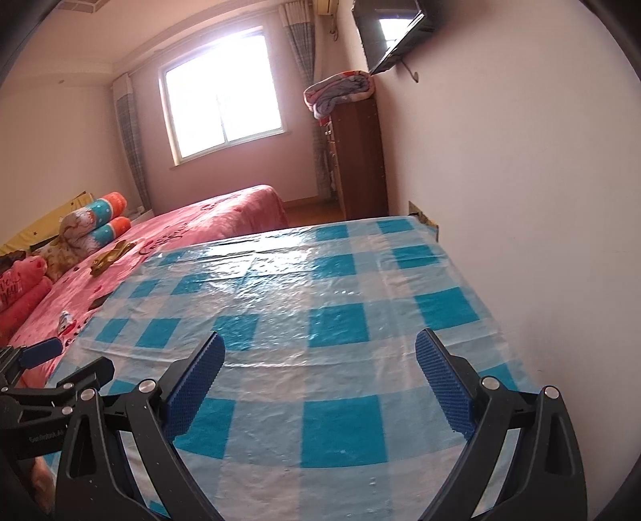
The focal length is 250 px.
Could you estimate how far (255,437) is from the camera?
14.3 cm

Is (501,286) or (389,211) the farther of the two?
(389,211)

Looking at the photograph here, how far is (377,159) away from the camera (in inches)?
59.01

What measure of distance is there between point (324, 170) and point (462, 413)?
8.689 ft

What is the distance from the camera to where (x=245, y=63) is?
1.967m

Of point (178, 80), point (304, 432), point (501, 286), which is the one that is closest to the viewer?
point (304, 432)

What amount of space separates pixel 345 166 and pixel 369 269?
1.371m

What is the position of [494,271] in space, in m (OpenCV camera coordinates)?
(0.444, 0.014, 0.525)

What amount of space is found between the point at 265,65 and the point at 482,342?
299.4 cm

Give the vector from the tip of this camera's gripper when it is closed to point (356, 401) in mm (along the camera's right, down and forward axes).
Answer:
(24, 65, 33)

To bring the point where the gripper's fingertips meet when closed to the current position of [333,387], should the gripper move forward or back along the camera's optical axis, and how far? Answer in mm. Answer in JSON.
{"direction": "forward", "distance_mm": 48}

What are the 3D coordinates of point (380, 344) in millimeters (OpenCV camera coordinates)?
(51, 70, 208)

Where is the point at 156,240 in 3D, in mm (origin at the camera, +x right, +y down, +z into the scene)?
(-818, -124, 1009)

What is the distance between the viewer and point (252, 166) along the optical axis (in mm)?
2528

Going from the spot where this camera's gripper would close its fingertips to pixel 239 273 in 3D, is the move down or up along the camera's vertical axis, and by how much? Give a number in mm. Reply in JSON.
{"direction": "up", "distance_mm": 25}

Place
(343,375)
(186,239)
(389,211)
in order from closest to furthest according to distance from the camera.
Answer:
1. (343,375)
2. (186,239)
3. (389,211)

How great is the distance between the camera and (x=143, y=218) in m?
2.261

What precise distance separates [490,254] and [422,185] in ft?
1.680

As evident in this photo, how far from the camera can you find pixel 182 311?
0.289 m

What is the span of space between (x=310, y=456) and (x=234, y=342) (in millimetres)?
141

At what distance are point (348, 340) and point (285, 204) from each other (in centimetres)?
265.0

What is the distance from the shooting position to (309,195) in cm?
270.4

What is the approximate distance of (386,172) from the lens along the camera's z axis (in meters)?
1.504

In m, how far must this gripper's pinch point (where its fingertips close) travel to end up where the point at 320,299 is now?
0.147

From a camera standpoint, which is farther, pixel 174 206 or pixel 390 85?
pixel 174 206

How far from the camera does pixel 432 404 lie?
14.6 centimetres

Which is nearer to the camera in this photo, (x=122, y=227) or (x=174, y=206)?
(x=122, y=227)
